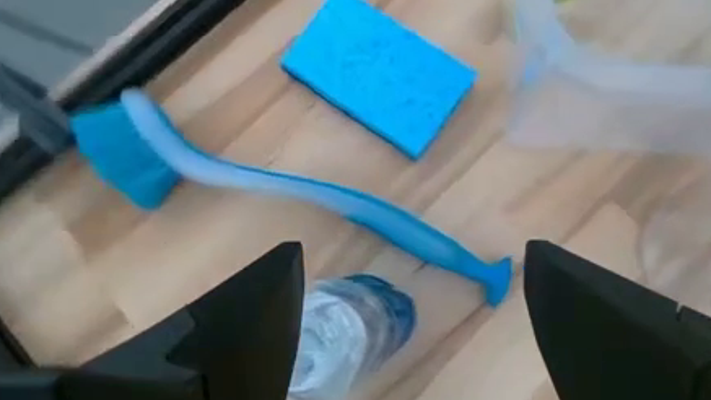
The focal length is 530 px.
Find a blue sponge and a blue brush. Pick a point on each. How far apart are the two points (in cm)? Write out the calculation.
Blue sponge: at (378, 72), depth ≈ 31.7 cm
Blue brush: at (140, 153), depth ≈ 29.4 cm
Gap in the image plane ≈ 14.2 cm
Depth gap = 31.7 − 29.4 = 2.3 cm
Straight-line distance = √(gap in the image plane² + depth gap²) = √(14.2² + 2.3²) = 14.4 cm
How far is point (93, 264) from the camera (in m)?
0.310
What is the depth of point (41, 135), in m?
0.298
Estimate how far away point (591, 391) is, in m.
0.081
